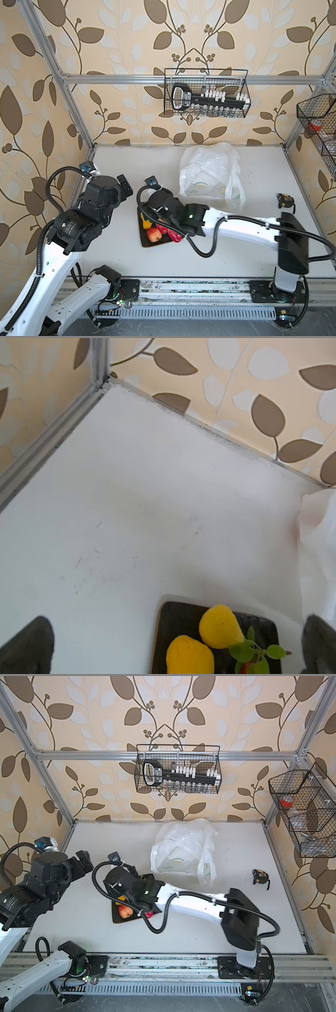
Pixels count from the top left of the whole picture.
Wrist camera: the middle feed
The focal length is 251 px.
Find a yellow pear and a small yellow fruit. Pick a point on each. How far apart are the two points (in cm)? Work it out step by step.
Yellow pear: pixel (186, 668), depth ~ 32.1 cm
Small yellow fruit: pixel (219, 627), depth ~ 35.5 cm
Offset in the image plane ~ 5.8 cm
Depth offset = 35.5 - 32.1 = 3.4 cm
Distance = sqrt(offset in the image plane**2 + depth offset**2) = sqrt(5.8**2 + 3.4**2) = 6.7 cm
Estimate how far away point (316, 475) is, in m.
0.68
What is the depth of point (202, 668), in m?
0.33
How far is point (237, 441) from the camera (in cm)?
67.4
